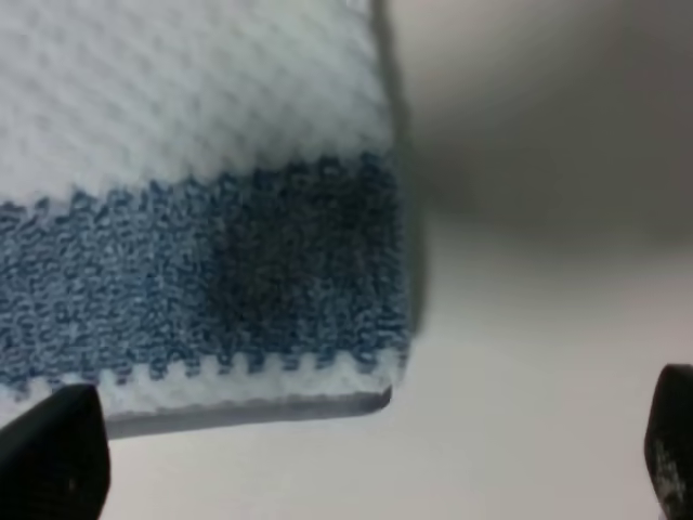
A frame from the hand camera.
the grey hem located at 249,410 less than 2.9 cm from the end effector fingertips Nope.
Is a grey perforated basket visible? Nope.
